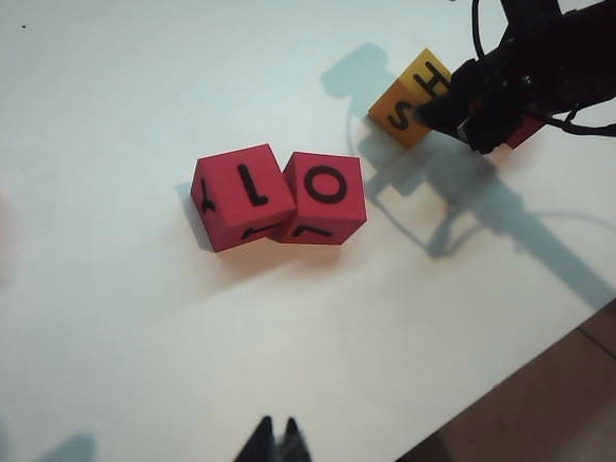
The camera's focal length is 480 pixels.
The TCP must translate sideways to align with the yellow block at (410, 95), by 0.08 metres right.
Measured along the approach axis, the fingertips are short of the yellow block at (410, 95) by 0.33 metres.
